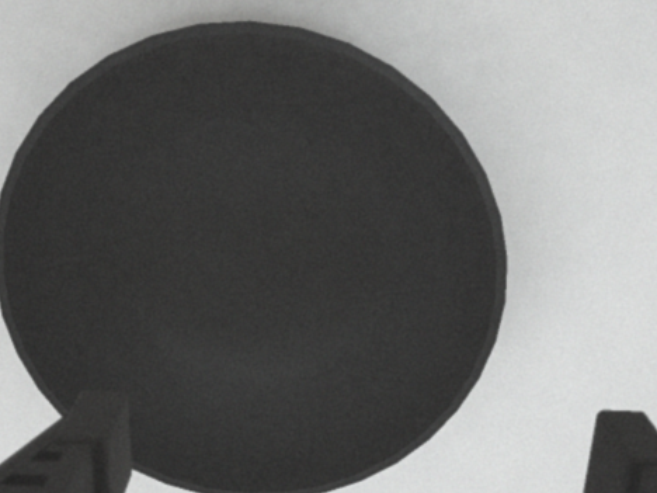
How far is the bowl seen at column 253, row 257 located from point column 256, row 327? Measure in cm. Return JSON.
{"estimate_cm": 2.5}
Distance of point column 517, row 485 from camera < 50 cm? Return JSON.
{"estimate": true}
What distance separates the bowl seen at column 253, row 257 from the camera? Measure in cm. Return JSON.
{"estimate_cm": 26.2}
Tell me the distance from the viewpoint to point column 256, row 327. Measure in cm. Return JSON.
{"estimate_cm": 27.0}
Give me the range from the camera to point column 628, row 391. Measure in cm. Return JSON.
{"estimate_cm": 28.2}
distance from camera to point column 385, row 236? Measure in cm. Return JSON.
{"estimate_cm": 25.8}
